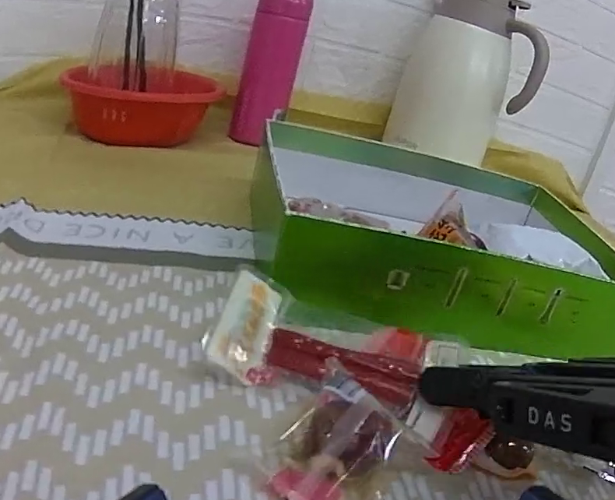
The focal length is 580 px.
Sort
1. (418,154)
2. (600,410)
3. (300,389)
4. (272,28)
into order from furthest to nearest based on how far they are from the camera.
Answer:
(272,28) > (418,154) > (300,389) > (600,410)

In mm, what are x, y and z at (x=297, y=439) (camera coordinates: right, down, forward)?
(-5, 82, 244)

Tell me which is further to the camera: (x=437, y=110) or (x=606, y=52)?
(x=606, y=52)

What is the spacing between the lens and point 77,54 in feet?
2.185

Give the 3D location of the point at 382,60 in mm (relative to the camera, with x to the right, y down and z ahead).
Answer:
(95, -255, 741)

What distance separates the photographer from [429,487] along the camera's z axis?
0.794 feet

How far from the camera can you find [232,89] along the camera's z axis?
0.718 meters

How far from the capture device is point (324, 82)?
0.743 metres

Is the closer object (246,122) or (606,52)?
(246,122)

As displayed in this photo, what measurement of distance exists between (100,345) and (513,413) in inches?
7.94

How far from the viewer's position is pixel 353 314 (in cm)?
34.0

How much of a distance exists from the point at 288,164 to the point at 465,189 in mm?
168

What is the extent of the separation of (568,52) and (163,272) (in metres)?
0.700

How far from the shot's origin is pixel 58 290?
0.315 m

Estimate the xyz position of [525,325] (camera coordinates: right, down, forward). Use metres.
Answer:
(0.142, 0.047, 0.359)

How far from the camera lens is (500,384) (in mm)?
194

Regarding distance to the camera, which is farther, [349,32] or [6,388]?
[349,32]

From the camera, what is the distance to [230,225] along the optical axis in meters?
0.444

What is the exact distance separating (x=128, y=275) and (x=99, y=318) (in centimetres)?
5.2

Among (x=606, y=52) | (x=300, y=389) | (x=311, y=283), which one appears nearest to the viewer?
(x=300, y=389)

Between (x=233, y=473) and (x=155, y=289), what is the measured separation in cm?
14.7

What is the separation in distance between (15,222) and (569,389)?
359 mm

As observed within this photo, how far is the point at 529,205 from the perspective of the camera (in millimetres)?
550
